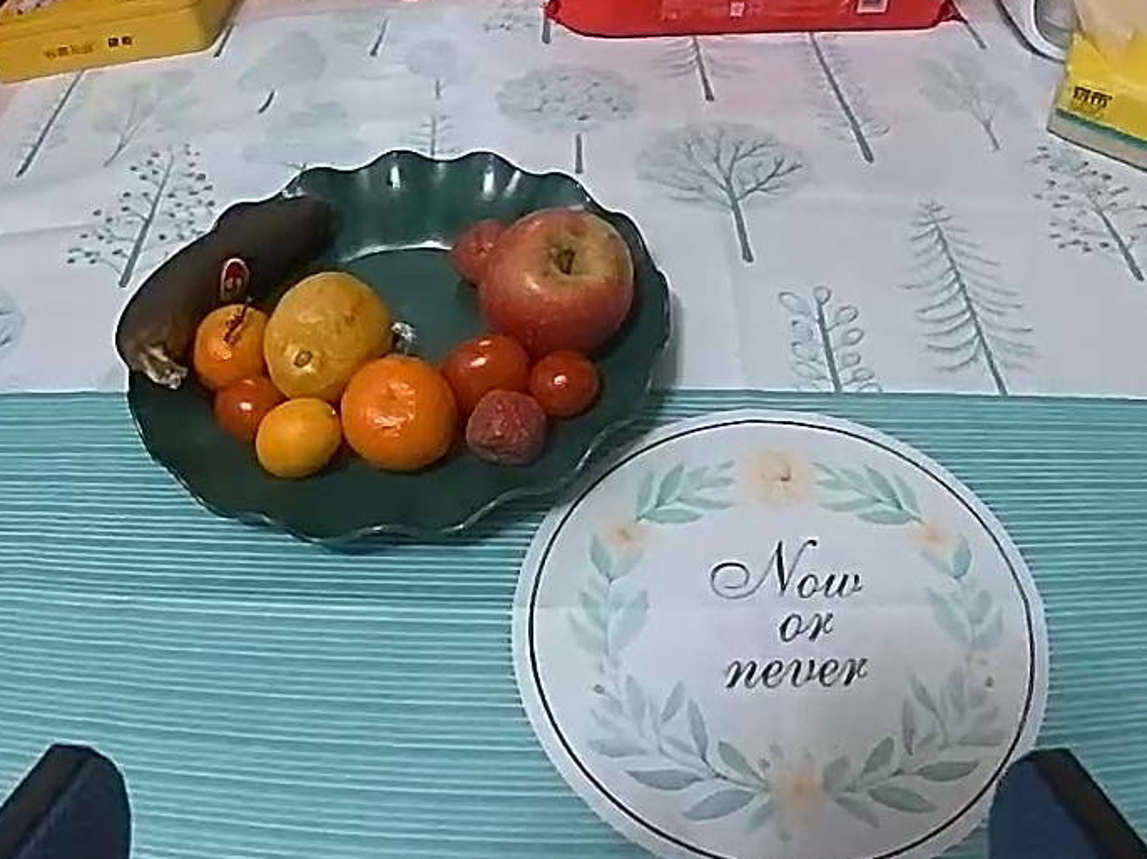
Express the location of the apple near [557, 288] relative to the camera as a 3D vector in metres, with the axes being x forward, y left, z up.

(0.413, -0.004, 0.072)

